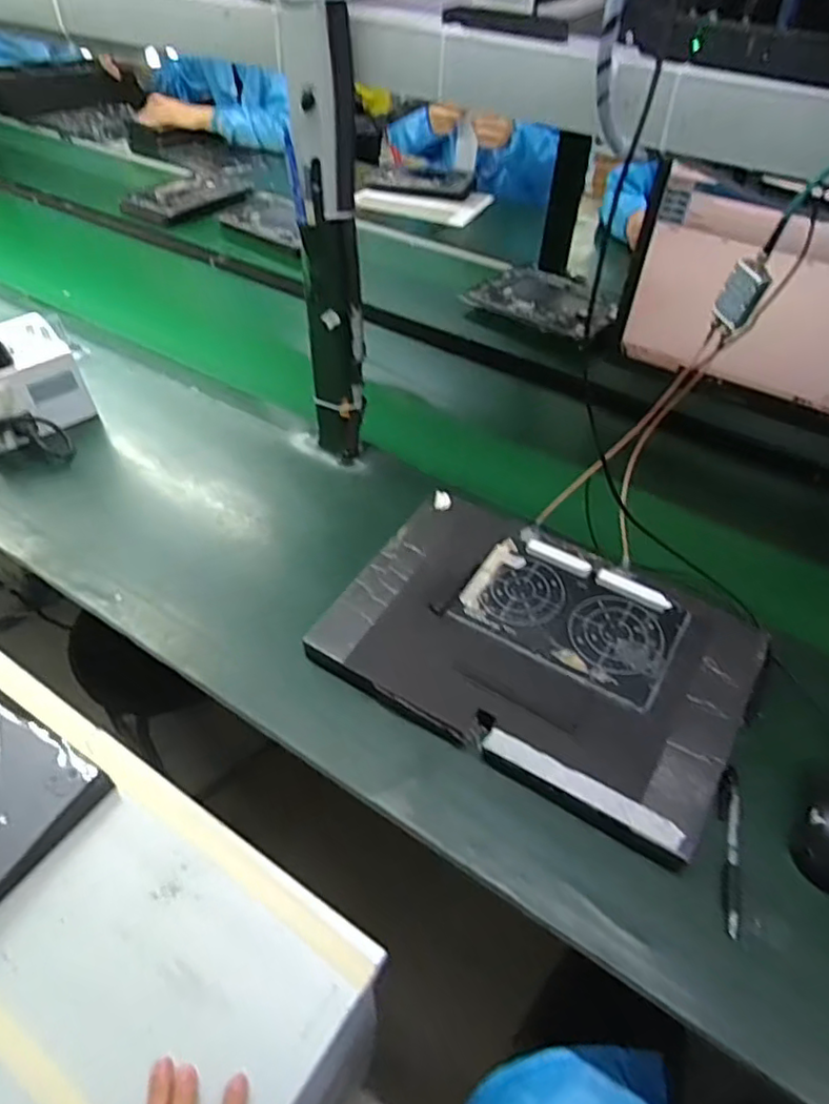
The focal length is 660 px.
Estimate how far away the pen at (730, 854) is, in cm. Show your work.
Opposite edges: (730, 767), (731, 940)
True size across the line of sight: about 14.4 cm
Size in pixels = sqrt((731 - 730)^2 + (940 - 767)^2) = 173 px
Distance from the camera = focal length * true size / size in pixels = 660 * 14.4 / 173 = 54.9 cm
